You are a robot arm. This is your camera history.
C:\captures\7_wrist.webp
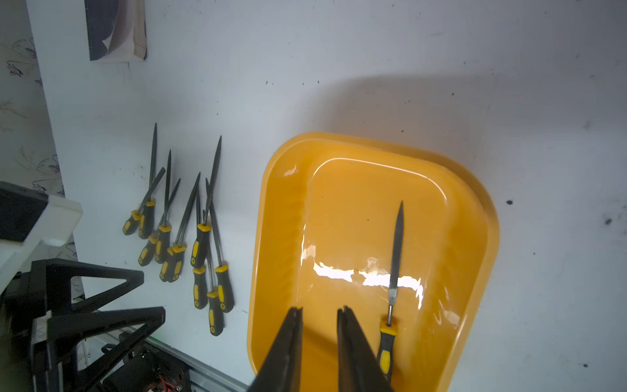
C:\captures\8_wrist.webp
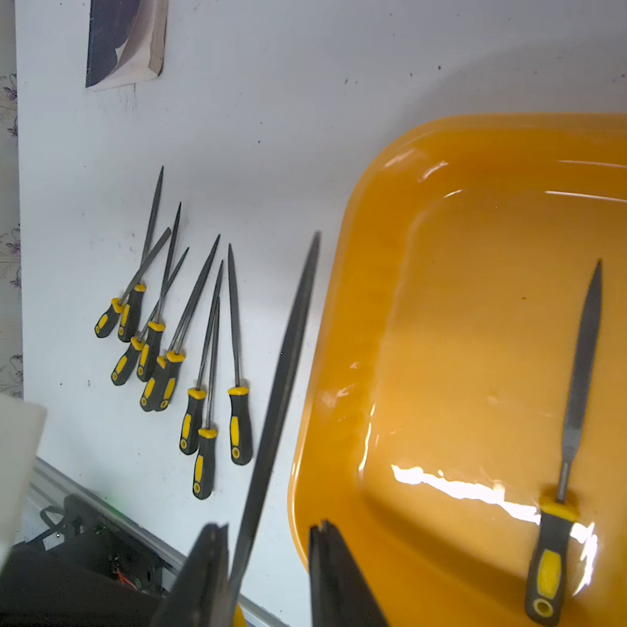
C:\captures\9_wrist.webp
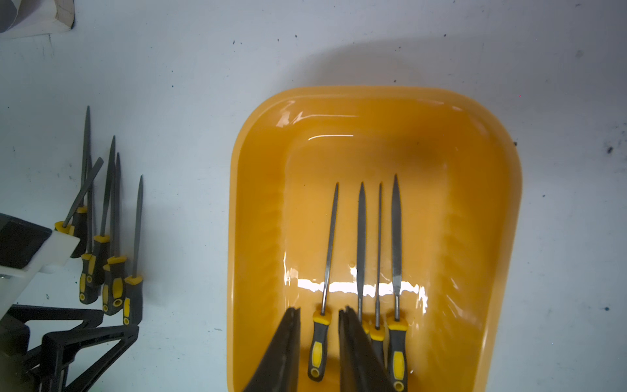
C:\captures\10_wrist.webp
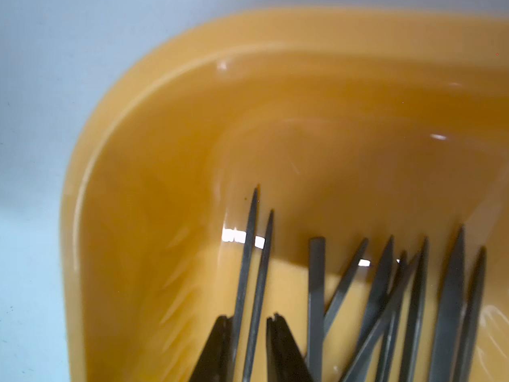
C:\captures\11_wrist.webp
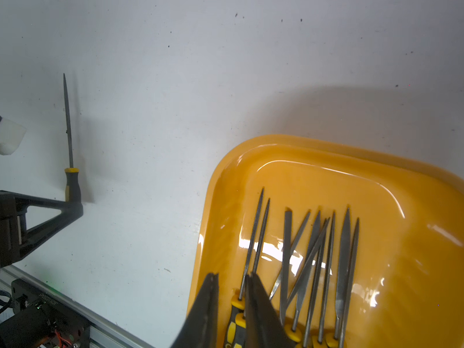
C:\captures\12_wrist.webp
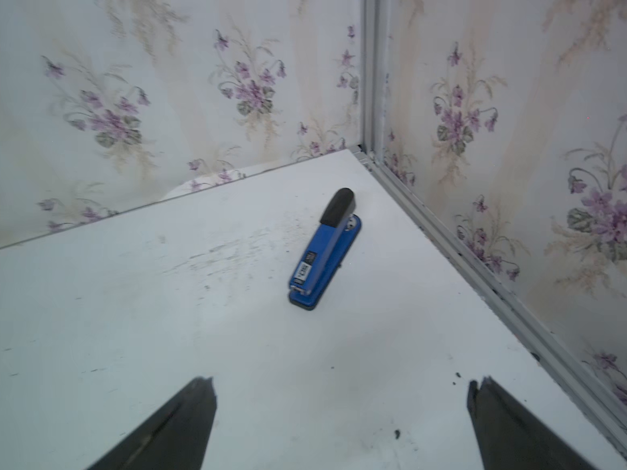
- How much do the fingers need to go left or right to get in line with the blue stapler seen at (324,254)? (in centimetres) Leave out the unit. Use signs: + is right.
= -1.5
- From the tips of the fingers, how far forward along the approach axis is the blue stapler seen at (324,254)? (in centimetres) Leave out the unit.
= 22.1
